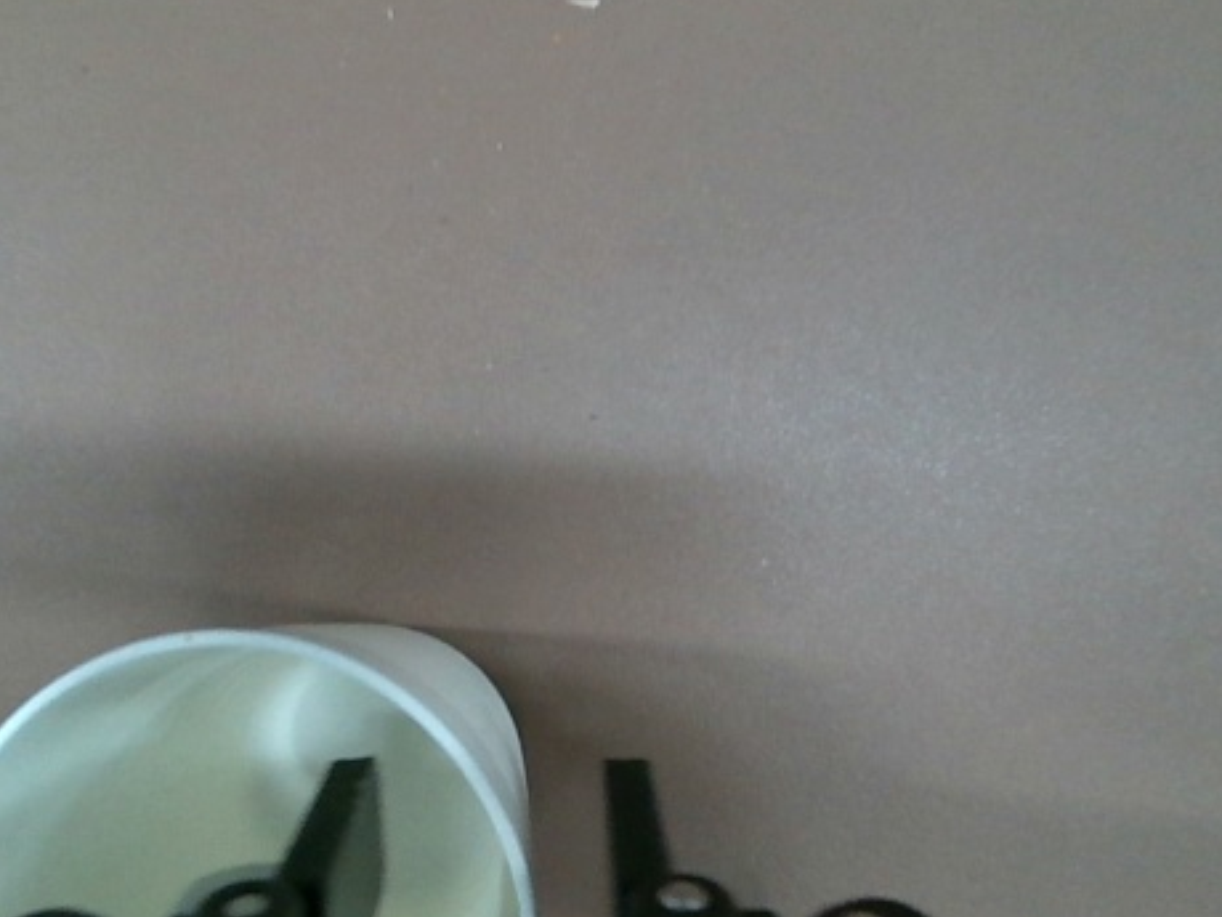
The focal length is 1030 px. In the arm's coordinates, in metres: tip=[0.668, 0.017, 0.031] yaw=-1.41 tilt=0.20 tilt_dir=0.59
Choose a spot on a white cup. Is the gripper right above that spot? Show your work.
White cup: at (163, 769)
Where the gripper would land: (510, 764)
Gap right in the image ≈ -0.054 m
Gap up in the image ≈ 0.007 m
Image right, in the arm's axes = (cos(yaw), sin(yaw)) = (cos(-1.41), sin(-1.41)) = (0.160, -0.987)
Image up, in the arm's axes = (-sin(yaw), cos(yaw)) = (0.987, 0.160)
Move = gap right · image right + gap up · image up = -0.054 · (0.160, -0.987) + 0.007 · (0.987, 0.160) = (-0.002, 0.054) m
Goal = tip + move = (0.668, 0.017) + (-0.002, 0.054) = (0.666, 0.071) m
Distance to move = √((-0.002)² + 0.054²) = 0.054 m
Lined up (within 0.02 m)? 0.054 ≥ 0.02, so no
